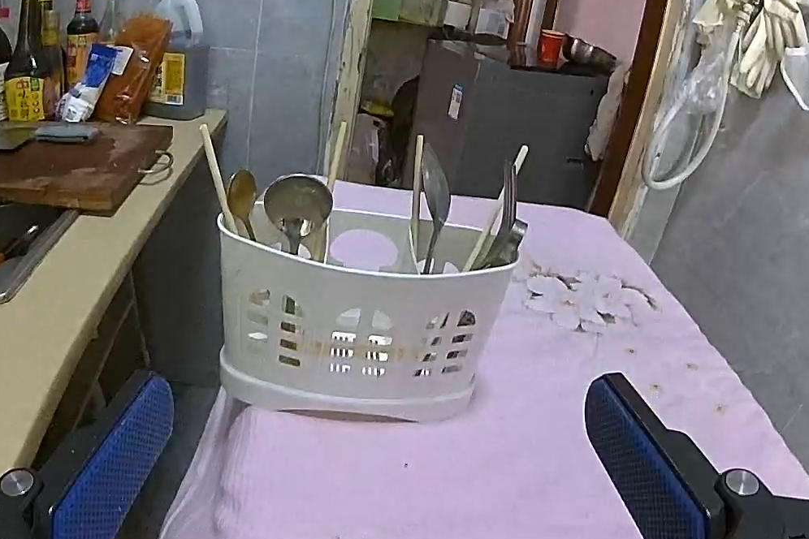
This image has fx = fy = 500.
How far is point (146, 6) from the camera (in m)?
0.796
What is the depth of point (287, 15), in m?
0.847
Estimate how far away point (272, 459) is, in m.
0.288
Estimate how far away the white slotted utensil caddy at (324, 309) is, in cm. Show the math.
Real span ≈ 17.2 cm
Endpoints: (223, 301), (493, 324)
Apparent span = √((493 − 223)² + (324 − 301)²) = 271 px
Distance = focal length × real span ÷ apparent span = 500 × 17.2 ÷ 271 = 31.7 cm
